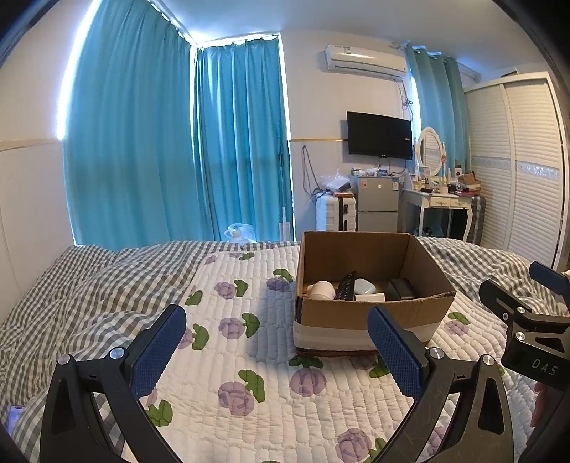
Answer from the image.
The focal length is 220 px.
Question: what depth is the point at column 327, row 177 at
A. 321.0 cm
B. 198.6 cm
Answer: B.

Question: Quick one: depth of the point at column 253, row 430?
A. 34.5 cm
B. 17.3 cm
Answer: B.

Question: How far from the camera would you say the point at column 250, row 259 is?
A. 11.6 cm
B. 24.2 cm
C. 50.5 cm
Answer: C.

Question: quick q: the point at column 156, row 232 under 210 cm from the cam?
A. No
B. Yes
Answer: B.

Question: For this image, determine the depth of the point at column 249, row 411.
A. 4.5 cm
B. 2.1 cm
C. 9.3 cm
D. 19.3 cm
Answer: D.

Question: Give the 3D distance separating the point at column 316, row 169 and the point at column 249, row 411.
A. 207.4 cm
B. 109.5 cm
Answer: A.

